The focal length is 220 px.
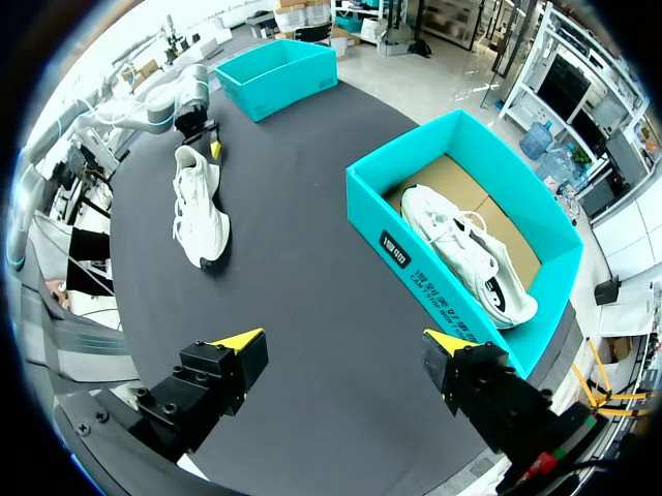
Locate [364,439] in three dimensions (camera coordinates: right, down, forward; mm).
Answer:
(33, 319, 272)

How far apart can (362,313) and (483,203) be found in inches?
13.68

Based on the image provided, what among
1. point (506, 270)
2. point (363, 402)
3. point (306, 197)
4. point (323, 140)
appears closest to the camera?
point (506, 270)

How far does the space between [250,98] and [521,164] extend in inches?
25.22

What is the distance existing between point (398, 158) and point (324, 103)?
1.203ft

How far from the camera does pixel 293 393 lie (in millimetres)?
303

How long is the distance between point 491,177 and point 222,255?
0.575 metres

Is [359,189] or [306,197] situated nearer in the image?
[359,189]

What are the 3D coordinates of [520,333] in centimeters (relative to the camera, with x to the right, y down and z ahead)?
(29.6, 13.3, 26.0)

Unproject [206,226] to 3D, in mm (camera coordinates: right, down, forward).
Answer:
(-253, -51, 335)

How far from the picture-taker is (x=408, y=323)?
33.5 centimetres

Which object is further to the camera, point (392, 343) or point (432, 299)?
point (392, 343)

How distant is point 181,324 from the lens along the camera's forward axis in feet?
1.104

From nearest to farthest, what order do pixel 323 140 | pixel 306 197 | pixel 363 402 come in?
1. pixel 363 402
2. pixel 306 197
3. pixel 323 140

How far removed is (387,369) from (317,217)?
0.295 m

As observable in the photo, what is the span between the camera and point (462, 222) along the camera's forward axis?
0.293 meters

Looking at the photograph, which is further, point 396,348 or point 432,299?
point 396,348

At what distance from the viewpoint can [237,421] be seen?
11.03 inches

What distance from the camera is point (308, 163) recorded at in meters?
0.439

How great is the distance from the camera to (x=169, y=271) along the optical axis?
37.3 centimetres

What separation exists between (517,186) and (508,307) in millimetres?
236

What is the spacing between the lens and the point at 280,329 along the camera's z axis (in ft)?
1.108

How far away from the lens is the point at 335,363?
32.0 centimetres
